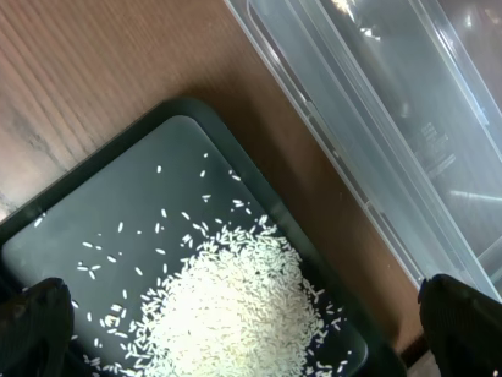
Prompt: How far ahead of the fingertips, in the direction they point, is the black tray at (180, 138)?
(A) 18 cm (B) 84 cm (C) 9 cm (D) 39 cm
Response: (A) 18 cm

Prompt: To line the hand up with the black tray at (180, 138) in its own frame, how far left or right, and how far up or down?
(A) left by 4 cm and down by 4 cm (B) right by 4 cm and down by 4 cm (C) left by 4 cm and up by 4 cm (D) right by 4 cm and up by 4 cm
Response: (A) left by 4 cm and down by 4 cm

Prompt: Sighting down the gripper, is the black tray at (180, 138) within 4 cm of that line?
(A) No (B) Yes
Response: (A) No

